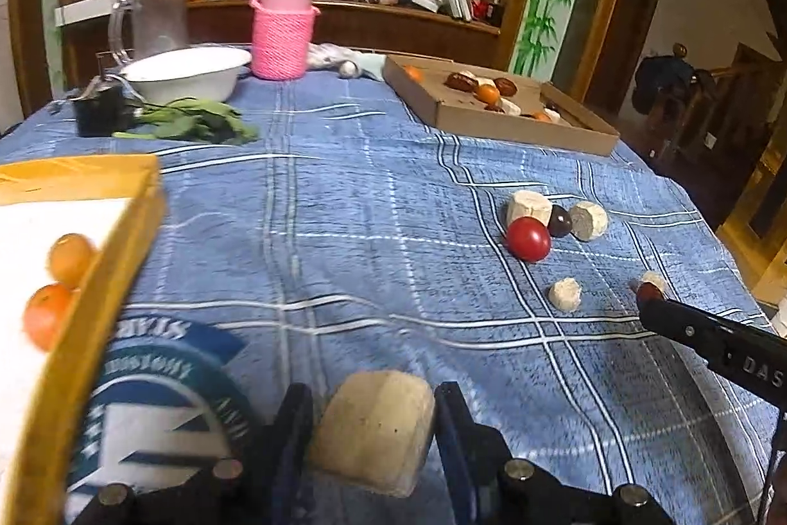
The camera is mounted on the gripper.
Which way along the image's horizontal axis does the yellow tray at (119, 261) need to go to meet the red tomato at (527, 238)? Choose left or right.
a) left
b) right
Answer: b
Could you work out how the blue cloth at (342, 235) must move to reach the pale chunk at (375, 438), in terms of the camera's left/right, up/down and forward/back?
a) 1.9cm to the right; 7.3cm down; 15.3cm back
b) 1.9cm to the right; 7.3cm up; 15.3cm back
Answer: a
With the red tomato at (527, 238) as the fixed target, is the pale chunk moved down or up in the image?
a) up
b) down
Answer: a
